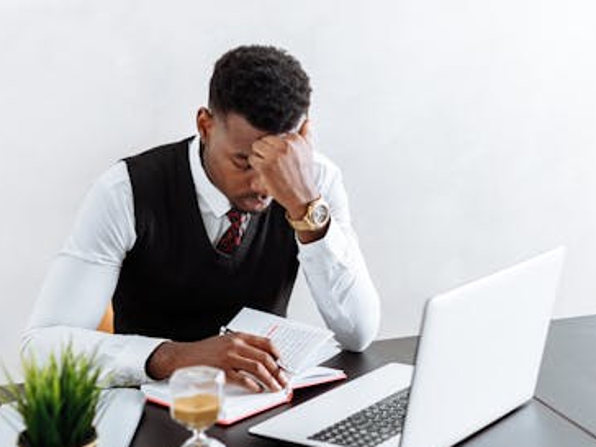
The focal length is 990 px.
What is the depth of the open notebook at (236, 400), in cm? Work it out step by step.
Edges: (154, 402), (327, 329)
True size ≈ 32.8 cm
Apparent size = √((327 - 154)² + (402 - 329)²) = 188 px
Distance = focal length × true size / apparent size = 990 × 32.8 / 188 = 172.7 cm
